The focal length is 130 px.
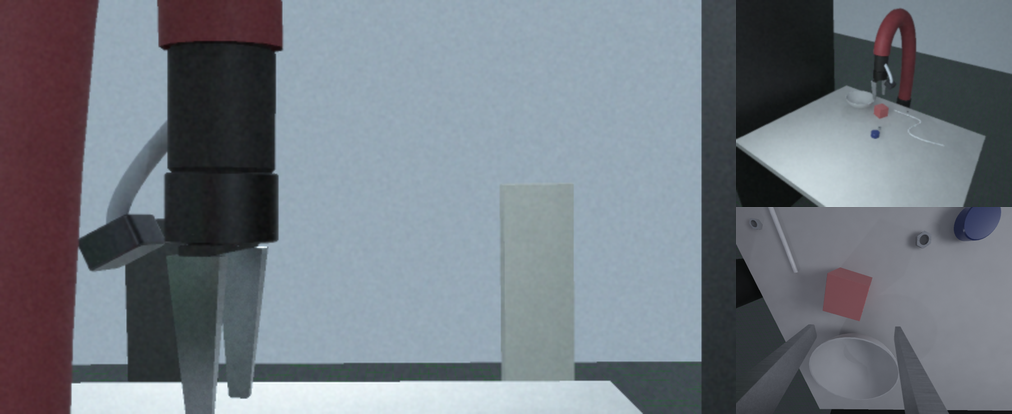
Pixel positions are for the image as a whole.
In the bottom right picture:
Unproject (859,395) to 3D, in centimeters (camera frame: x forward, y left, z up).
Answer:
(28.0, 3.2, -18.9)

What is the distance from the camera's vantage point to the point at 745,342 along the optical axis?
1.492 m

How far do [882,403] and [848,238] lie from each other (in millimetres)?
433

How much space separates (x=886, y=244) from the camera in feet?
0.625

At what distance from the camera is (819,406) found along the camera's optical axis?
403 millimetres

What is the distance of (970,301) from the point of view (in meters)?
0.223

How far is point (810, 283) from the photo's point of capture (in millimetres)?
225

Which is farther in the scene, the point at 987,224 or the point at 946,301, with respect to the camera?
the point at 946,301

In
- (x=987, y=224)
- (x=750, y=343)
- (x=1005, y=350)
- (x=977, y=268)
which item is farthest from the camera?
(x=750, y=343)

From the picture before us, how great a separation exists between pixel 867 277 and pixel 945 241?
0.413ft

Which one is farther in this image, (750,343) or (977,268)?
(750,343)

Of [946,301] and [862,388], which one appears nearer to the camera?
[946,301]

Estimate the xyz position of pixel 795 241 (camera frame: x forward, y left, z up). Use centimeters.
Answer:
(19.6, 12.2, 10.8)

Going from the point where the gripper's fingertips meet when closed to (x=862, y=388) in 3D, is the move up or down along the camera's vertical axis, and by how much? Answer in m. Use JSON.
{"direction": "down", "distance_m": 0.160}

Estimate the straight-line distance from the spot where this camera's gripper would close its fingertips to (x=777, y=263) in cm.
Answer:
20.0

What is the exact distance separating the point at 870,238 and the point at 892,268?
56mm

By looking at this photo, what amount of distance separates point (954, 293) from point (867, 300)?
152 millimetres

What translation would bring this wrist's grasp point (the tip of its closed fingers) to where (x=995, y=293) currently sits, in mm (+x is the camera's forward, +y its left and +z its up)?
(99, -225, 48)

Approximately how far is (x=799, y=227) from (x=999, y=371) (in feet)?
1.620

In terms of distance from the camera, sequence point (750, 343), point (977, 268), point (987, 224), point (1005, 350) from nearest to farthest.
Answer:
point (987, 224), point (977, 268), point (1005, 350), point (750, 343)

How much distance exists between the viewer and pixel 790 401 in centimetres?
200.5

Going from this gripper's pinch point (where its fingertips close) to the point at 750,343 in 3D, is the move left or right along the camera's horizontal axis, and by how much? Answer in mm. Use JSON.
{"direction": "left", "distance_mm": 1443}

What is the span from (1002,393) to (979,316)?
10.30 inches

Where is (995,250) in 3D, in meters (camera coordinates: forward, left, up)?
(0.187, -0.180, 0.089)

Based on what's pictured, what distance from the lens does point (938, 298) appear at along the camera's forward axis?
0.735 feet

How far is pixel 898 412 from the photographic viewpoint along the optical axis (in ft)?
1.585

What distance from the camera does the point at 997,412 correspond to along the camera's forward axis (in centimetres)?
45.3
